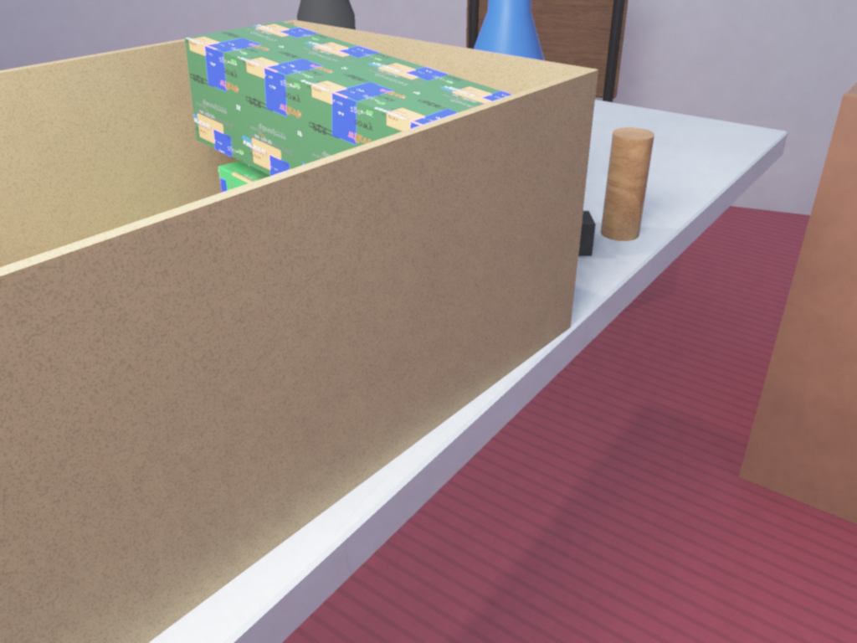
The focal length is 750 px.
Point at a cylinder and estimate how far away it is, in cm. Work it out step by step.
Position in the image: (627, 182)
Opposite edges: (618, 240), (634, 127)
Size in pixels = √((634 − 618)² + (240 − 127)²) = 114 px
Physical size ≈ 9.2 cm
Distance from the camera = focal length × physical size ÷ size in pixels = 750 × 9.2 ÷ 114 = 60.5 cm
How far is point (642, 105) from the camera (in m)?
2.666
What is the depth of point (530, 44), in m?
0.553
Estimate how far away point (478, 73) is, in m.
0.473
